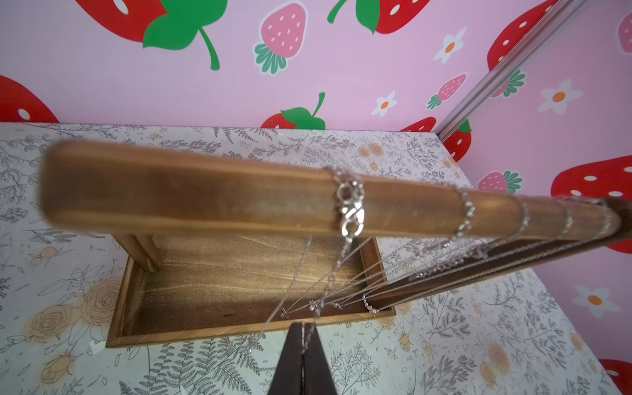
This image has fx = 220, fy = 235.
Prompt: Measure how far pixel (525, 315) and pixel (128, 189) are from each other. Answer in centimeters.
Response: 58.5

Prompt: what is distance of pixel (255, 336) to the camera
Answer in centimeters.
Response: 24.9

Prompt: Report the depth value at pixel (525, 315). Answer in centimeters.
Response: 39.7

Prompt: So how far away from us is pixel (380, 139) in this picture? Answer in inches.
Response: 20.2

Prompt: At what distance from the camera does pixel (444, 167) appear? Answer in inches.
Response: 21.6

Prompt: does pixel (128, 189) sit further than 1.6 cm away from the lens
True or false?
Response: True

